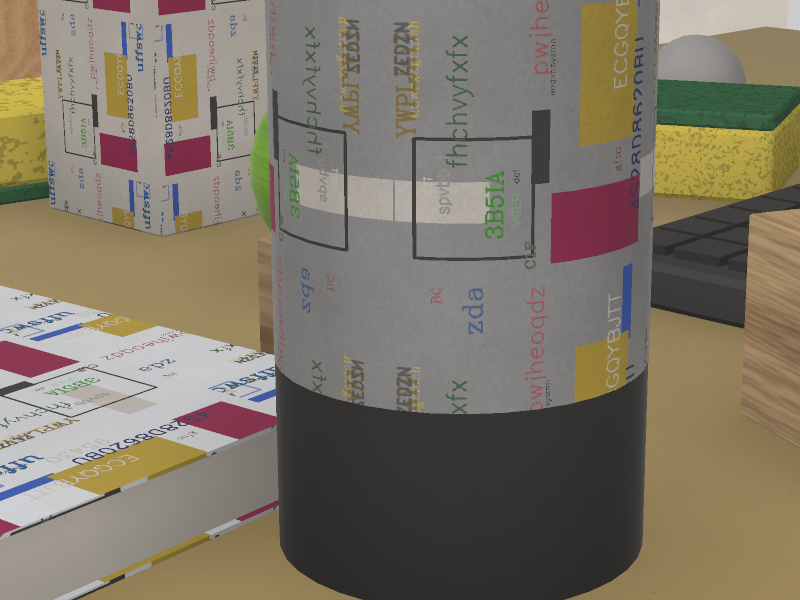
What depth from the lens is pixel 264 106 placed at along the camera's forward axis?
0.66m

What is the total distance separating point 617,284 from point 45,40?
361 millimetres

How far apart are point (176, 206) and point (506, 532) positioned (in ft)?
1.02

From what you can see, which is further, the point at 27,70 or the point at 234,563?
the point at 27,70

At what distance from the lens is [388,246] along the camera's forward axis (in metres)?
0.34

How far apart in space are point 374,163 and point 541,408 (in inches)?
2.19

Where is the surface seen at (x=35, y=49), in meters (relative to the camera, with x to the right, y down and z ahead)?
(-0.208, -0.143, 1.070)

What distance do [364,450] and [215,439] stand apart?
1.99 inches

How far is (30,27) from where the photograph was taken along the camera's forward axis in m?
1.06

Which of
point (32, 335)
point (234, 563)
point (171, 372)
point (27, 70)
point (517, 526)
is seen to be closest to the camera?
point (517, 526)

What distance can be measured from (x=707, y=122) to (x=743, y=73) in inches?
4.84

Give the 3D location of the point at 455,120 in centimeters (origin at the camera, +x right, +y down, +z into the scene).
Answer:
(1.0, -3.2, 33.0)

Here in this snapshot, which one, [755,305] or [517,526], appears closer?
[517,526]

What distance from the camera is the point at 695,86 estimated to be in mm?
726

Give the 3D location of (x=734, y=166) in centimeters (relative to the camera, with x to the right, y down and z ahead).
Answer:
(12.1, -4.8, 67.6)

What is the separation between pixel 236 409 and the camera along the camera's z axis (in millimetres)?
410

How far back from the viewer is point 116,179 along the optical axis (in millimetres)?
648

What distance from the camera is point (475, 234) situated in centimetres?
33.6

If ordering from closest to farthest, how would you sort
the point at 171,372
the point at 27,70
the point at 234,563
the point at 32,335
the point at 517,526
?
the point at 517,526
the point at 234,563
the point at 171,372
the point at 32,335
the point at 27,70

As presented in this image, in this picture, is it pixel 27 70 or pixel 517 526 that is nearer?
pixel 517 526

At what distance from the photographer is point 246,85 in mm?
651

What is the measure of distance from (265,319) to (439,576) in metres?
0.13

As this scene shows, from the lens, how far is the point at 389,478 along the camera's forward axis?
1.155ft
